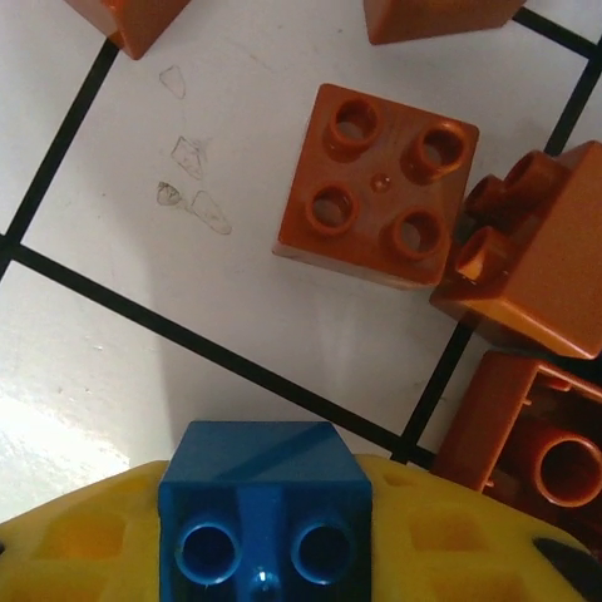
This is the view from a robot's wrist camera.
Suppose the orange lego @ x=383, y=169 is dragged straight away from the studded blue lego @ x=266, y=502. Which way does it move in the camera's view, left or right? Answer: right
If you cut out the orange lego @ x=383, y=169 and the orange brick @ x=132, y=24 and pasted them in a row keeping their left-to-right order, which would be leftmost, the orange lego @ x=383, y=169 or the orange brick @ x=132, y=24? Answer: the orange brick
Would the camera flash's light be weaker by the time it reached the orange brick @ x=132, y=24 than at the studded blue lego @ x=266, y=502? Answer: yes
Would pushing the orange brick @ x=132, y=24 to the left, as seen from the camera, move it toward the studded blue lego @ x=266, y=502? Answer: no
